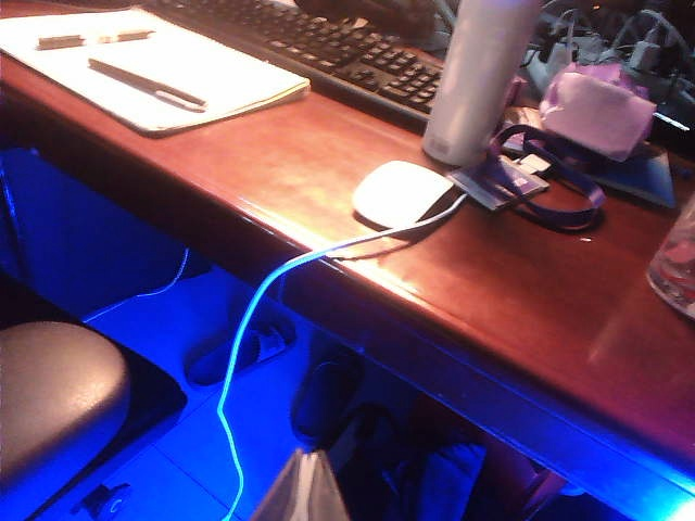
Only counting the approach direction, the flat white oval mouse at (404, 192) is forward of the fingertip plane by 0.318 m.
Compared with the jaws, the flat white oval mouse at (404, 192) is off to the right.
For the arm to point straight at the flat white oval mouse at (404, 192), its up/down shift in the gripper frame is 0.067 m down.
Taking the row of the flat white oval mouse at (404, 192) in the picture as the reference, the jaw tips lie below it.
